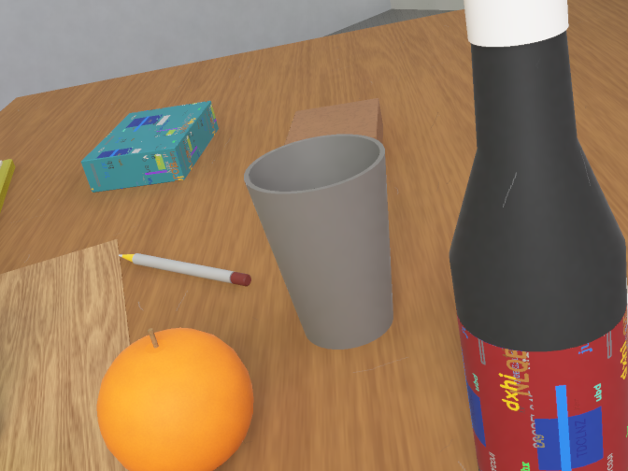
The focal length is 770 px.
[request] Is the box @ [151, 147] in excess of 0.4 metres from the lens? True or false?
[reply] true
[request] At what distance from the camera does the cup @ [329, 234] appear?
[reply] 0.425 metres
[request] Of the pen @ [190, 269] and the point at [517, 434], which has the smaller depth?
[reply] the point at [517, 434]
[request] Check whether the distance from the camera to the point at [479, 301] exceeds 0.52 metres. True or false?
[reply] false
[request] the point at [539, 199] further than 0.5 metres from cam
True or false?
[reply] false
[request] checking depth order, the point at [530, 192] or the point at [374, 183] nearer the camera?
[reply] the point at [530, 192]
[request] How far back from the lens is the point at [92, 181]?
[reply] 0.801 metres
